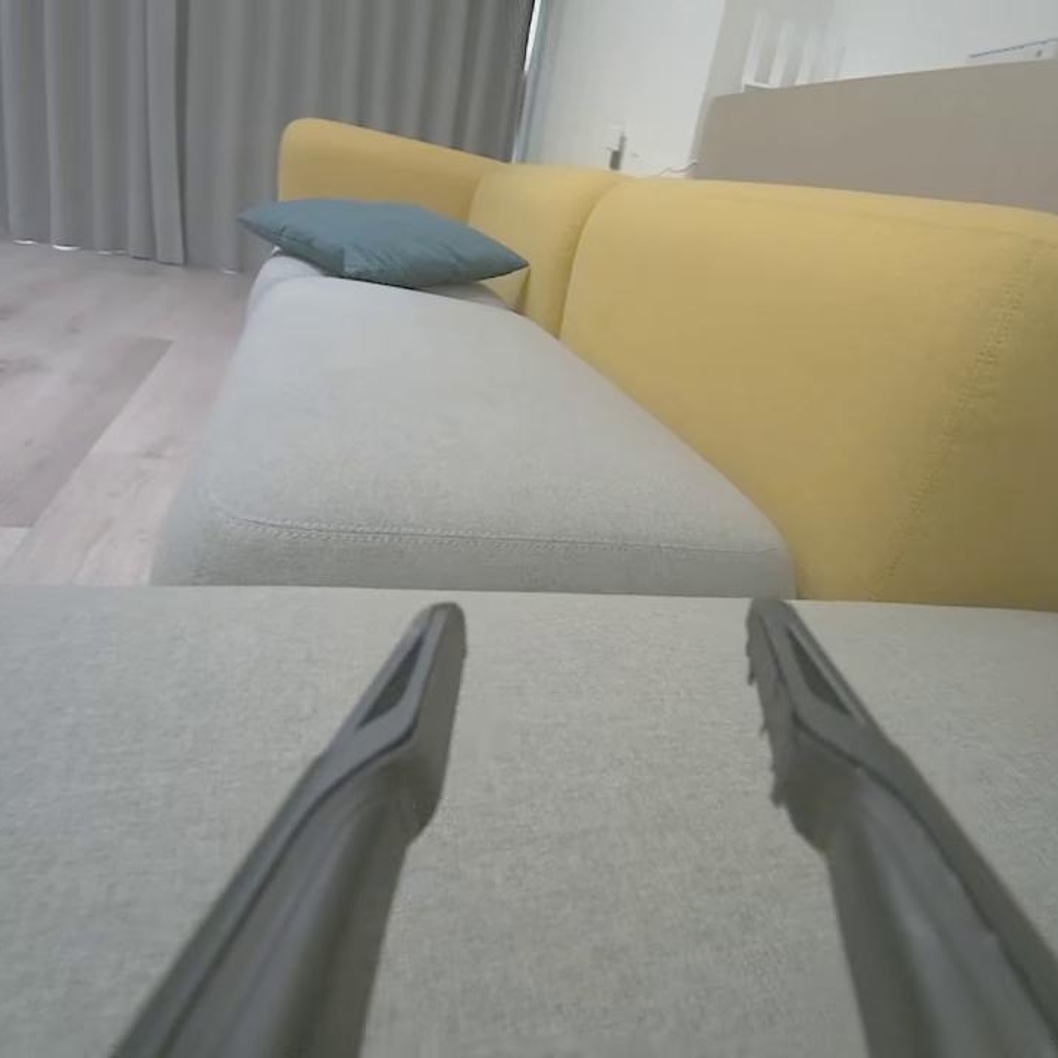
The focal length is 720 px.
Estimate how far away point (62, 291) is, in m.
2.27
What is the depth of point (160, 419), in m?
1.51
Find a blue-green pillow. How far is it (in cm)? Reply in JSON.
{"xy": [388, 244], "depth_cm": 150.9}
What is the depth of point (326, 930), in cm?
6.2
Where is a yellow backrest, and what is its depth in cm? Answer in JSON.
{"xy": [911, 357], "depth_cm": 65.1}
